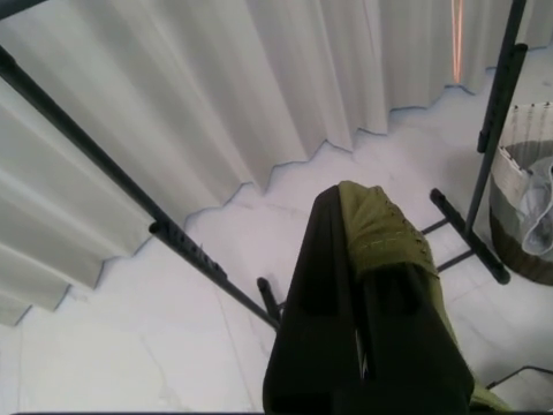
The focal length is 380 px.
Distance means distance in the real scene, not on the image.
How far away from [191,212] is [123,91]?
24.58 inches

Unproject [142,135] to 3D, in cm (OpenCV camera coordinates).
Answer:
(-43.4, -23.6, 126.5)

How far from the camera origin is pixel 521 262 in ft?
3.490

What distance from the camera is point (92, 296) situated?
1.586 metres

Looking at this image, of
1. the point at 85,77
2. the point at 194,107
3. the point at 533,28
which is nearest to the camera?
the point at 85,77

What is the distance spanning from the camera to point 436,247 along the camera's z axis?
1266 mm

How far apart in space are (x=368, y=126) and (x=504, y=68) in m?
0.891

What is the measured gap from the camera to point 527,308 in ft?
3.540

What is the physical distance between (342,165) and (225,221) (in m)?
0.553

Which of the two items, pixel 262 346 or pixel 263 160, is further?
pixel 263 160

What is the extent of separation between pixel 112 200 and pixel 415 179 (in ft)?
3.775

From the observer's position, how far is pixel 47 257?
4.785ft

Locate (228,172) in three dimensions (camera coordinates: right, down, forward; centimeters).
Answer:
(-18.6, -14.1, 152.3)

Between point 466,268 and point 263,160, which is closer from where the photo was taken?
point 466,268

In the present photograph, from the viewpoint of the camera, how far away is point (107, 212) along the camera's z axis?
4.791 ft

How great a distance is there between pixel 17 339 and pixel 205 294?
2.625 ft

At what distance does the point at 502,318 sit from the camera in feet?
3.556

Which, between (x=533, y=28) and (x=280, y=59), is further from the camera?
(x=533, y=28)

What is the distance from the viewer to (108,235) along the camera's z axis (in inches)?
60.38

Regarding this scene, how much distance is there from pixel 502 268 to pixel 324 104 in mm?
853

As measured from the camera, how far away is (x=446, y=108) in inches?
62.57

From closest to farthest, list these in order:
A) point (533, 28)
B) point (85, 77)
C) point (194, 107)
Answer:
point (85, 77)
point (194, 107)
point (533, 28)

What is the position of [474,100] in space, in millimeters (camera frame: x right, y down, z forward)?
(874, -472, 1569)
